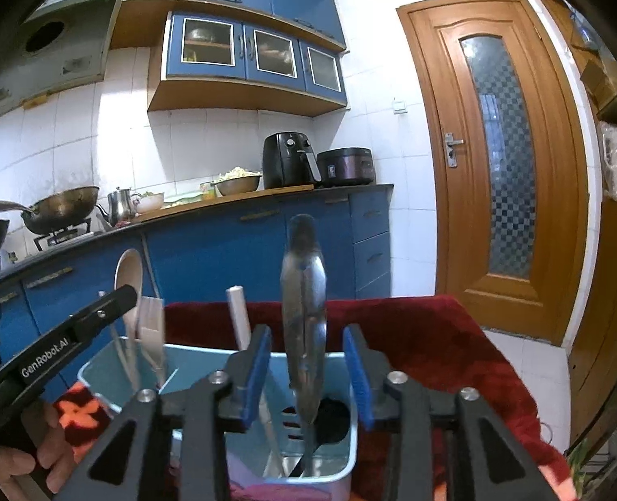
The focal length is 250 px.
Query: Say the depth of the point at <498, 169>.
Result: 89.8cm
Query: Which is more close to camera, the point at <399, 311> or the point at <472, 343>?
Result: the point at <472, 343>
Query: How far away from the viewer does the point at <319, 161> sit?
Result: 130.9cm
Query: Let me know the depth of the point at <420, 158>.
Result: 117.9cm
